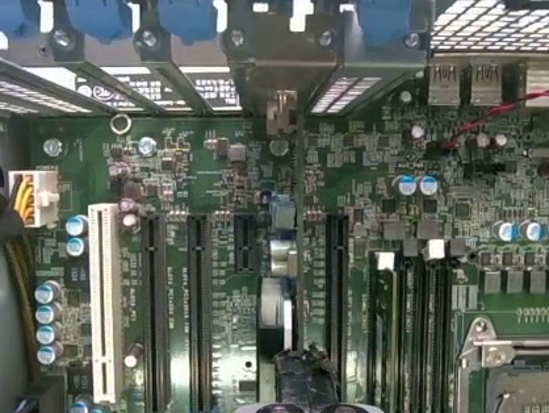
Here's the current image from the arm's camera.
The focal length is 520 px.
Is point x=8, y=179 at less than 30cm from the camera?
Yes
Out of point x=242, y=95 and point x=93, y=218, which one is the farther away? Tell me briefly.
Point x=93, y=218 is further.
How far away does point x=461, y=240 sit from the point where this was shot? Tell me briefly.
I'd say 21.9cm.
